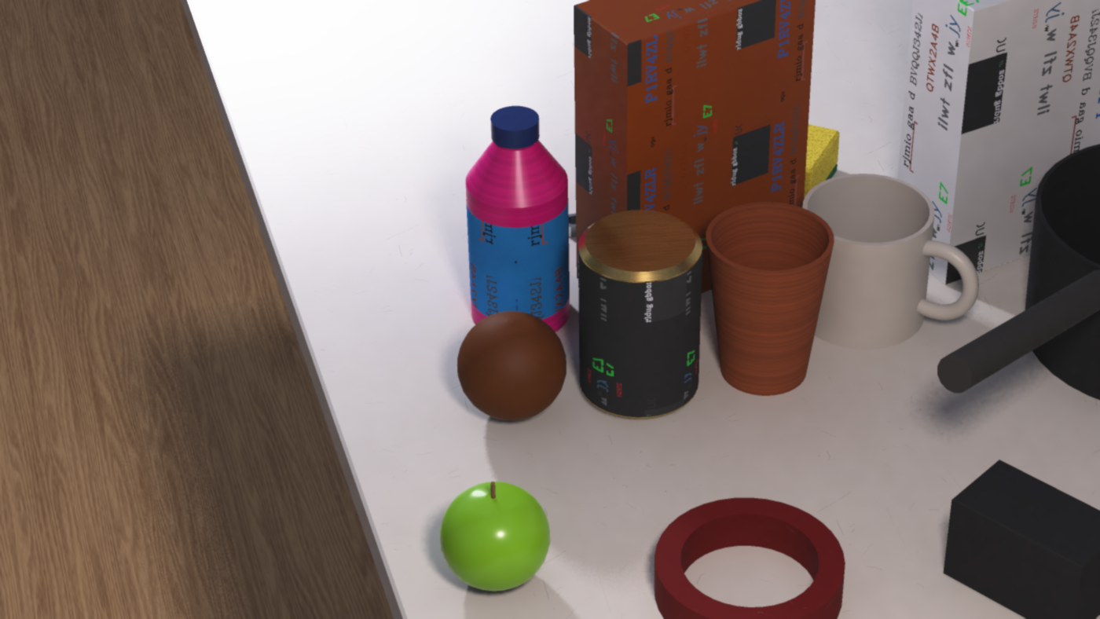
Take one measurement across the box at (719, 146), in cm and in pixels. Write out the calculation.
True size ~ 15.4 cm
Endpoints: (575, 146), (806, 146)
Size in pixels = 806 - 575 = 231 px
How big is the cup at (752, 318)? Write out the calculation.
True size ~ 11.7 cm
Endpoints: (738, 389), (777, 203)
Size in pixels = sqrt((777 - 738)**2 + (389 - 203)**2) = 190 px
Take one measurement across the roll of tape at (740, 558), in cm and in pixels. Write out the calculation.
True size ~ 10.4 cm
Endpoints: (654, 558), (844, 558)
Size in pixels = 844 - 654 = 190 px
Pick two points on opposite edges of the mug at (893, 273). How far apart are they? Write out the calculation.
True size ~ 10.8 cm
Endpoints: (884, 176), (900, 343)
Size in pixels = sqrt((900 - 884)**2 + (343 - 176)**2) = 168 px
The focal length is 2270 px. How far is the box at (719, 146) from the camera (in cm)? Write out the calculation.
Distance from the camera = focal length * true size / size in pixels = 2270 * 15.4 / 231 = 151.3 cm
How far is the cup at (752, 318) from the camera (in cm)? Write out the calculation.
Distance from the camera = focal length * true size / size in pixels = 2270 * 11.7 / 190 = 139.8 cm
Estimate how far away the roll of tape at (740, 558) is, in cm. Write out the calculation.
Distance from the camera = focal length * true size / size in pixels = 2270 * 10.4 / 190 = 124.3 cm
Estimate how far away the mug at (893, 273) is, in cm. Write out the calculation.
Distance from the camera = focal length * true size / size in pixels = 2270 * 10.8 / 168 = 145.9 cm
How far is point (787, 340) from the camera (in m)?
1.373
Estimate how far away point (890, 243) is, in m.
1.395
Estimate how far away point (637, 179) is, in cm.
140.7
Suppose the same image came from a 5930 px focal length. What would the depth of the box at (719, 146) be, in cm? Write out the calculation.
Distance from the camera = focal length * true size / size in pixels = 5930 * 15.4 / 231 = 395.3 cm
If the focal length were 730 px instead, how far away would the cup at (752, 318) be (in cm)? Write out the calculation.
Distance from the camera = focal length * true size / size in pixels = 730 * 11.7 / 190 = 45.0 cm
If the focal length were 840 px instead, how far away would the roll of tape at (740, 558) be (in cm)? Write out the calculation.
Distance from the camera = focal length * true size / size in pixels = 840 * 10.4 / 190 = 46.0 cm
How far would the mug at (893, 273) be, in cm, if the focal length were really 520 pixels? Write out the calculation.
Distance from the camera = focal length * true size / size in pixels = 520 * 10.8 / 168 = 33.4 cm
